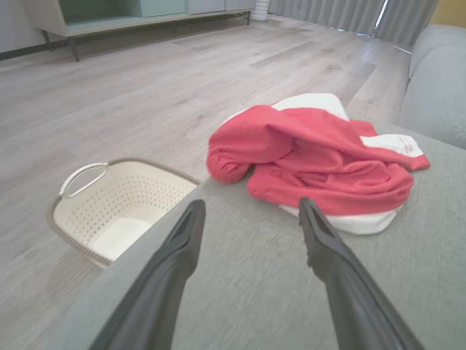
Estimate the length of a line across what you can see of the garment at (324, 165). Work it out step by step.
Actual size ≈ 18.1 cm
Edge pixels: (216, 131), (409, 193)
Size in the image = √((409 - 216)² + (193 - 131)²) = 203 px
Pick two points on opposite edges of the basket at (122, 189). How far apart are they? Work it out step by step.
Actual size ≈ 23.7 cm
Edge pixels: (66, 241), (153, 162)
Size in the image = √((153 - 66)² + (241 - 162)²) = 118 px
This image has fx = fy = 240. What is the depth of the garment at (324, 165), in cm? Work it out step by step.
Depth = focal length · actual size / size in the image = 240 · 18.1 / 203 = 21.4 cm
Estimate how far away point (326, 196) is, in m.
0.19
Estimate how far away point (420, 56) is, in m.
1.39
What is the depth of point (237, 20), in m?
2.77
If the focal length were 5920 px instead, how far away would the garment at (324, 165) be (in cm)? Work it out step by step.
Depth = focal length · actual size / size in the image = 5920 · 18.1 / 203 = 527.8 cm
